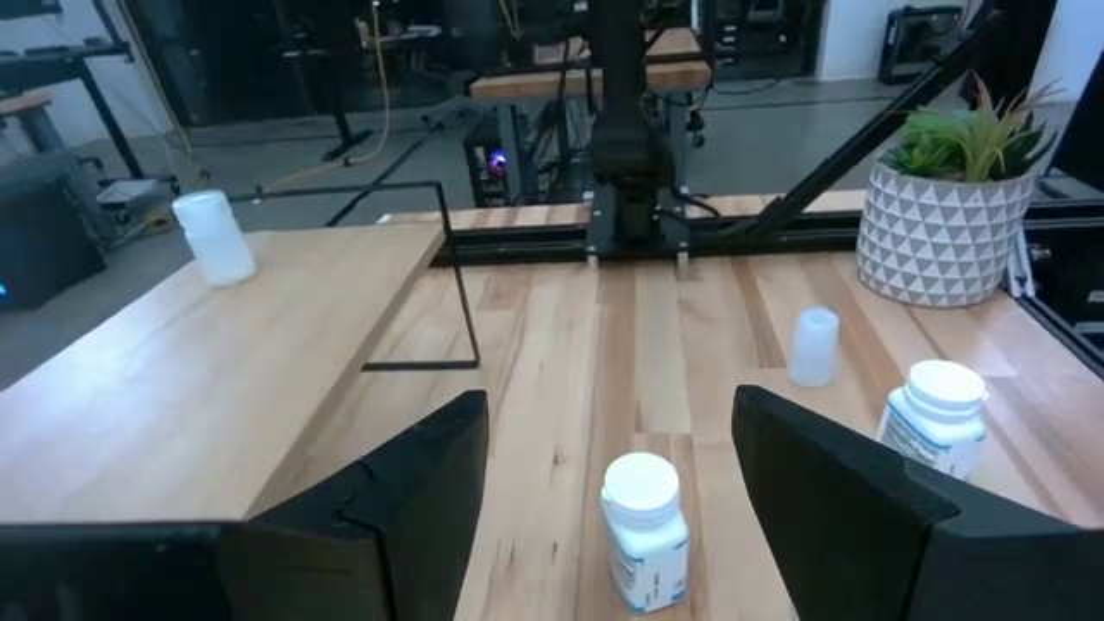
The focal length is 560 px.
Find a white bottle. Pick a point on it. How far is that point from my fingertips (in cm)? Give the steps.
Where the fingertips would meet: at (609, 414), depth ≈ 11.0 cm
White bottle: at (649, 535), depth ≈ 28.8 cm
Ahead = object depth - fingertip depth = 28.8 - 11.0 = 17.8 cm
Right of the fingertips ≈ 3.8 cm
Down from the fingertips ≈ 9.4 cm
Straight-line distance = √(ahead² + right² + down²) = √(17.8² + 3.8² + 9.4²) = 20.5 cm
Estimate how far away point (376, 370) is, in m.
0.55
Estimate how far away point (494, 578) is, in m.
0.34
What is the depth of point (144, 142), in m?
4.10
